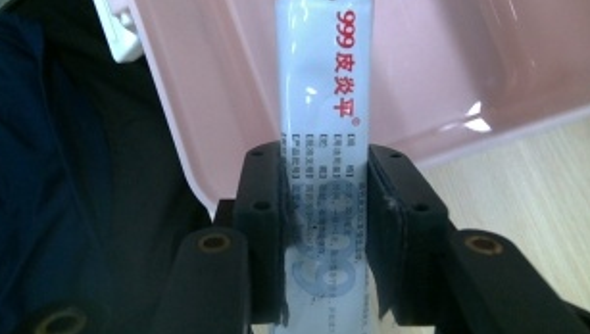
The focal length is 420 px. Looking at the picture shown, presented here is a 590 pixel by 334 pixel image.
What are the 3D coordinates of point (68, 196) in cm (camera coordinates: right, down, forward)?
(-19.0, 2.5, 34.5)

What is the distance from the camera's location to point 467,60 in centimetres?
24.8

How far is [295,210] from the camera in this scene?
4.03 inches

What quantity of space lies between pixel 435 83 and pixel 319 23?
0.182m

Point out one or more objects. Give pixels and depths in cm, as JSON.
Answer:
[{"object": "tube", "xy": [321, 116], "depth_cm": 9.6}]

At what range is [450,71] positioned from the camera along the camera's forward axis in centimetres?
25.1

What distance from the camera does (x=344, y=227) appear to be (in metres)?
0.103

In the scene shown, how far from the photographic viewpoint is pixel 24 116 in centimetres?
34.2

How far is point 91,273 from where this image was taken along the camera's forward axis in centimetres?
36.1

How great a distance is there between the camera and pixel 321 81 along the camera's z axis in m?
0.094

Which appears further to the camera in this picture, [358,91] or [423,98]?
[423,98]

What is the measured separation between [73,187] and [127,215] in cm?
5.0

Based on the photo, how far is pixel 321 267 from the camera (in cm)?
10.5

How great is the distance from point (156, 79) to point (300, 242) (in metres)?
0.089

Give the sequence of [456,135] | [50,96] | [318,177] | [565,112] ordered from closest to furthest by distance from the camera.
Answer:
[318,177] → [565,112] → [456,135] → [50,96]

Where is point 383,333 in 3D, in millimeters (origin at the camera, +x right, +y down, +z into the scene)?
(57, 108, 276)

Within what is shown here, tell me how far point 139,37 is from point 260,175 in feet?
0.361

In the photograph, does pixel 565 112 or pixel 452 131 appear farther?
pixel 452 131
